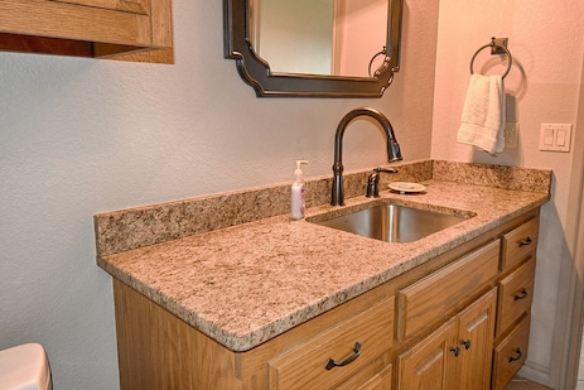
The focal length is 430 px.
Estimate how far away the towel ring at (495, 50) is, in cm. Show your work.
Edge pixels: (469, 60), (513, 59)
Real size ≈ 19.1 cm
Size in the image = √((513 - 469)² + (60 - 59)²) = 44 px
Distance from the camera = focal length × real size / size in the image = 430 × 19.1 / 44 = 186.7 cm
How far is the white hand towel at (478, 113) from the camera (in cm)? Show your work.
Edge pixels: (495, 74), (488, 153)
Real size ≈ 34.5 cm
Size in the image = √((495 - 488)² + (153 - 74)²) = 79 px
Distance from the camera = focal length × real size / size in the image = 430 × 34.5 / 79 = 187.8 cm
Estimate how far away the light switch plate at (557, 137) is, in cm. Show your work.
Edge pixels: (539, 137), (571, 137)
Real size ≈ 13.6 cm
Size in the image = 571 - 539 = 32 px
Distance from the camera = focal length × real size / size in the image = 430 × 13.6 / 32 = 182.8 cm
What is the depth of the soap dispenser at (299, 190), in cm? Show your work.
Edge pixels: (299, 160), (296, 220)
Real size ≈ 19.0 cm
Size in the image = √((299 - 296)² + (220 - 160)²) = 60 px
Distance from the camera = focal length × real size / size in the image = 430 × 19.0 / 60 = 136.2 cm
